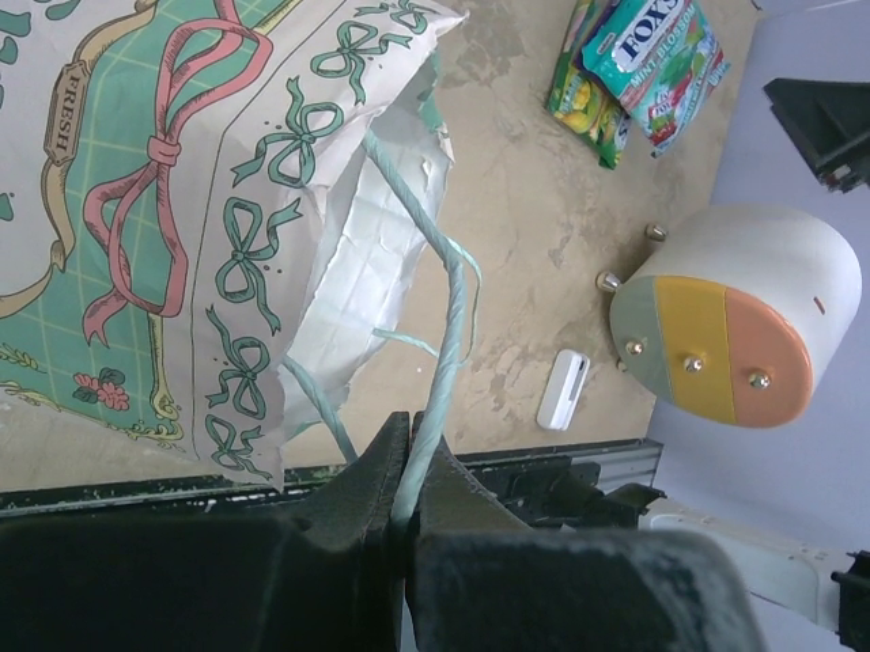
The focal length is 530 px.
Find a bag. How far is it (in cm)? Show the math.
Pixel: (657, 55)
Endpoints: (617, 96), (708, 26)
Size in pixels = sqrt((708 - 617)^2 + (96 - 26)^2) = 115 px
Real size: about 12.4 cm
Depth = focal length * real size / size in pixels = 530 * 12.4 / 115 = 57.1 cm
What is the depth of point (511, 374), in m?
0.635
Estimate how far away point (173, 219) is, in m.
0.118
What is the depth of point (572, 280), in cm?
67.0
